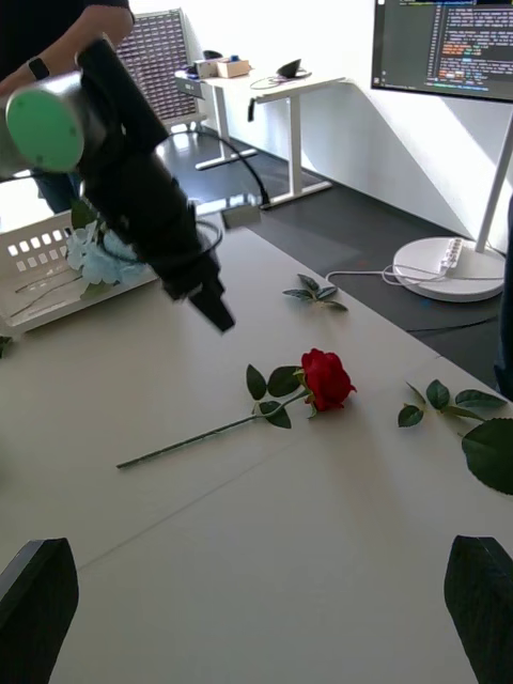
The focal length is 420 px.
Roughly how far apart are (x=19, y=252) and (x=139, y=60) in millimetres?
3979

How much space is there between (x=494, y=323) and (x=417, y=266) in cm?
46.8

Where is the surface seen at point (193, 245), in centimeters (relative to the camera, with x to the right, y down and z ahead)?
(-5.9, -10.1, 43.0)

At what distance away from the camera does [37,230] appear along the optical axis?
948 millimetres

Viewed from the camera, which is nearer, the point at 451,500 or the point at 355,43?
the point at 451,500

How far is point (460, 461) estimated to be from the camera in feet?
1.71

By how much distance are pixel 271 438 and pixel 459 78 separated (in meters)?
1.73

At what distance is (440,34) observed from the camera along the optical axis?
5.128 ft

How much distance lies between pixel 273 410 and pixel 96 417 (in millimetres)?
267

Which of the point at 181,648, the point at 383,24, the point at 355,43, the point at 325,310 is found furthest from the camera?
the point at 355,43

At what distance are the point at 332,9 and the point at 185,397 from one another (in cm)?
272.8

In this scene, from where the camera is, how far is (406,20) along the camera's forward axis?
161.1 cm

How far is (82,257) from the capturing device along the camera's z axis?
775 mm

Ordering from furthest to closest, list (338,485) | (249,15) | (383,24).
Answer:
(249,15) > (383,24) > (338,485)

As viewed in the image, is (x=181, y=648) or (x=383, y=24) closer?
(x=181, y=648)

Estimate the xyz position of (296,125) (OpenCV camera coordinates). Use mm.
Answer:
(291, -1402, 2684)

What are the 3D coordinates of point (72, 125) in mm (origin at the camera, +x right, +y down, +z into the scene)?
(-147, -179, 341)

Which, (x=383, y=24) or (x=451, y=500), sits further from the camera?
(x=383, y=24)

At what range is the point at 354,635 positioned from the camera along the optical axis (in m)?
0.39

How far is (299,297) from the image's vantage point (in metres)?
0.81

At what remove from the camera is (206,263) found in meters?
0.43

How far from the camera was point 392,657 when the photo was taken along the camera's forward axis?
0.38 metres

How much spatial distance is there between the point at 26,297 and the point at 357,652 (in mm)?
867
